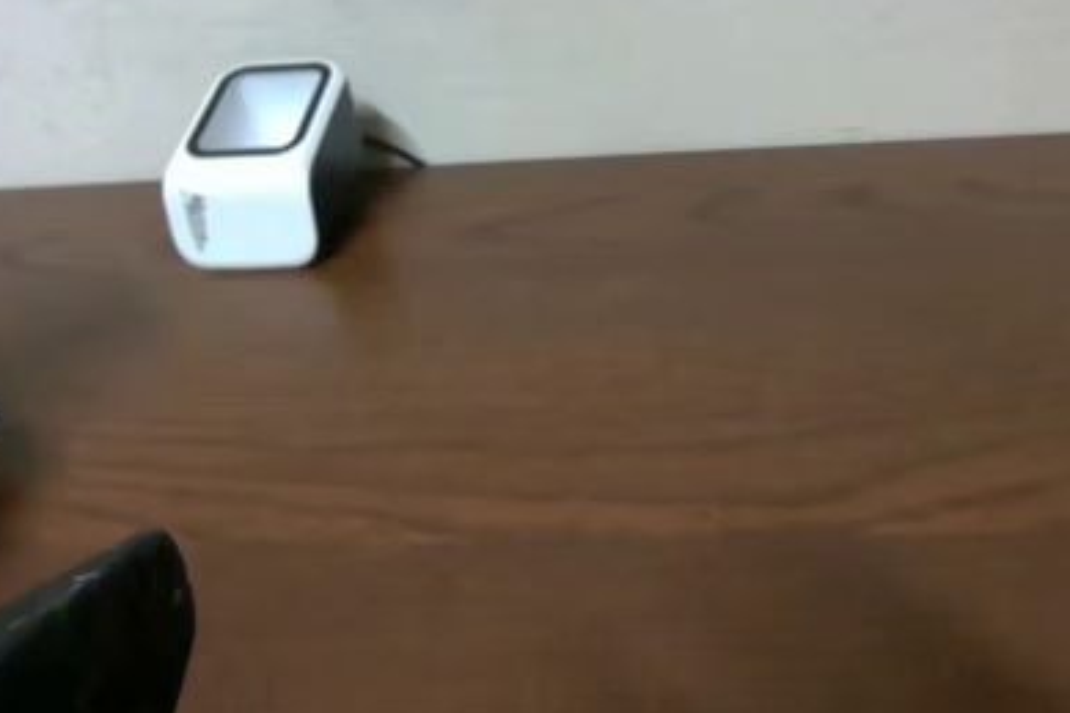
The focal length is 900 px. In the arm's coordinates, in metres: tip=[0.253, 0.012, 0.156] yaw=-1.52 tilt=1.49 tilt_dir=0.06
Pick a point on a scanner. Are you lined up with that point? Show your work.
Scanner: pixel (262, 166)
Spot straight below the gripper: below the image
Error right in the image ≈ -0.210 m
Error up in the image ≈ 0.383 m
Image right, in the arm's axes = (cos(yaw), sin(yaw)) = (cos(-1.52), sin(-1.52)) = (0.051, -0.999)
Image up, in the arm's axes = (-sin(yaw), cos(yaw)) = (0.999, 0.051)
Move = error right × image right + error up × image up = -0.210 × (0.051, -0.999) + 0.383 × (0.999, 0.051) = (0.372, 0.229) m
Target = tip + move = (0.253, 0.012) + (0.372, 0.229) = (0.625, 0.241) m
Length of the move = √(0.372² + 0.229²) = 0.437 m
Lined up (within 0.02 m)? 0.437 ≥ 0.02, so no
